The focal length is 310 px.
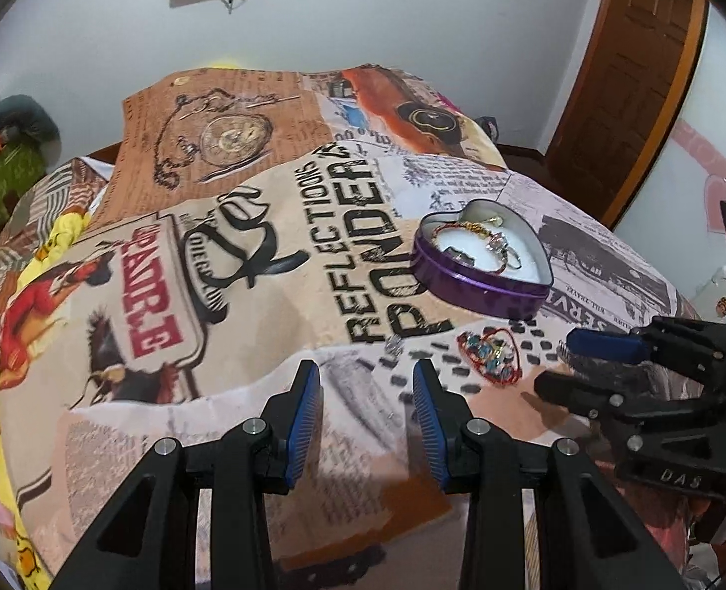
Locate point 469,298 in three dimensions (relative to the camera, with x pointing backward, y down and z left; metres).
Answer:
(-0.189, 0.002, -0.068)

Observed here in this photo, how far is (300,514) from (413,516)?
0.155 feet

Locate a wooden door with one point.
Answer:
(631, 81)

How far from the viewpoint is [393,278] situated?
0.208 metres

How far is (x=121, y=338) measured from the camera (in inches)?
6.17

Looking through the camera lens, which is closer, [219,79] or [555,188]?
[219,79]

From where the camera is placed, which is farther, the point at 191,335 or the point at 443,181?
the point at 443,181

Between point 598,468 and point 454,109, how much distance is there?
2.593ft

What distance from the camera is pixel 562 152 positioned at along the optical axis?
5.274ft

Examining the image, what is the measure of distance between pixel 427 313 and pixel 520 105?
6.675 ft

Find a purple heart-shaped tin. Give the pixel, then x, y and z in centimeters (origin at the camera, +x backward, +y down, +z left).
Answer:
(471,282), at (-18.0, -0.7, -6.7)

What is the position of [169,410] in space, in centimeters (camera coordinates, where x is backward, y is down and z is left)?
(-13.8, 6.5, 10.9)

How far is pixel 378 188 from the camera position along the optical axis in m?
0.262

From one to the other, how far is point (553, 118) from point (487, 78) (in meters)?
0.673

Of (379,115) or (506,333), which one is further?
(379,115)

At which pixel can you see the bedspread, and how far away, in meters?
(267, 270), 0.194 meters

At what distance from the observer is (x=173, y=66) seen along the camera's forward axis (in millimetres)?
821

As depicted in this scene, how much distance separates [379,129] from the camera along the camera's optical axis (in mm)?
525

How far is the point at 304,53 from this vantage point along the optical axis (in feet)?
3.303

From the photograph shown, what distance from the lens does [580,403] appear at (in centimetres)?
10.7
